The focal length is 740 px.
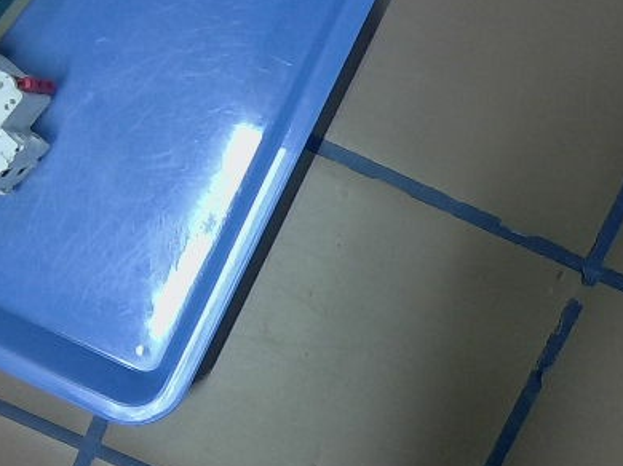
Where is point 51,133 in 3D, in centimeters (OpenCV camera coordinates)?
(-15.6, -6.0, 46.6)

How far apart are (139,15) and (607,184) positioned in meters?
0.30

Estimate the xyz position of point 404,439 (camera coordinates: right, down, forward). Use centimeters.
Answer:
(5.9, 13.2, 46.7)

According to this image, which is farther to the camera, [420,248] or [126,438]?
[126,438]

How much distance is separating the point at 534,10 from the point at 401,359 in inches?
8.85

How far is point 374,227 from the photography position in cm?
45.2

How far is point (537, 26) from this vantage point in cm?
42.6

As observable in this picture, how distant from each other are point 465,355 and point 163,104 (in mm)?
240

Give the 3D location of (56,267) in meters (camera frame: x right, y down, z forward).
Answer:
(-0.157, 0.022, 0.476)

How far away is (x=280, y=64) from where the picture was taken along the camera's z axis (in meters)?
0.45

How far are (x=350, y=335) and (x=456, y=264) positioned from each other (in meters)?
0.08

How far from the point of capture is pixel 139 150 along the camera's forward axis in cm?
46.2

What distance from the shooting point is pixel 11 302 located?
0.48 m

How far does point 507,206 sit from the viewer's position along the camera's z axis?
44.1cm

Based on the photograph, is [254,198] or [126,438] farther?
[126,438]

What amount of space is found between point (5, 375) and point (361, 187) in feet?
0.84

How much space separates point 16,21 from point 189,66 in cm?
10.5

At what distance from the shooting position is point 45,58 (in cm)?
46.1

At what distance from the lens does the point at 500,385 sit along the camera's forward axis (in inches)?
17.94

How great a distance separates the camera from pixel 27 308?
48.1 cm
